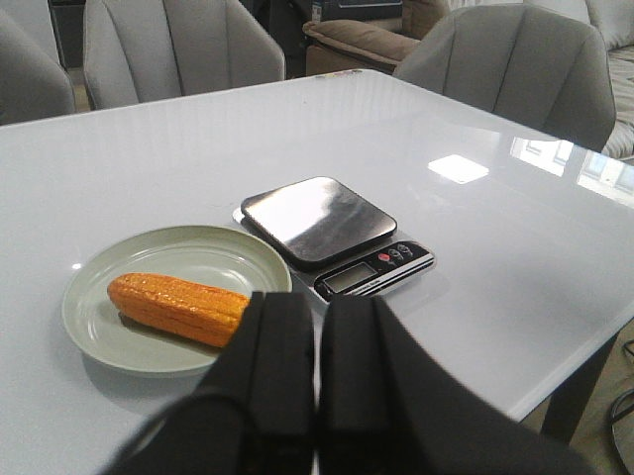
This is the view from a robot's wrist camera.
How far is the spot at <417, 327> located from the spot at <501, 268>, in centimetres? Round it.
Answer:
15 centimetres
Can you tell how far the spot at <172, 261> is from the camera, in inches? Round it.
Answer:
20 inches
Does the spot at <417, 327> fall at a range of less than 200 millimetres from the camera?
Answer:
no
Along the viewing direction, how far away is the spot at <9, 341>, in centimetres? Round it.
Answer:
42 centimetres
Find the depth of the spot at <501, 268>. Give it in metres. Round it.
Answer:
0.55 metres
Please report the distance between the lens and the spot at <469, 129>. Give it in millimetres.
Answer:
906 millimetres
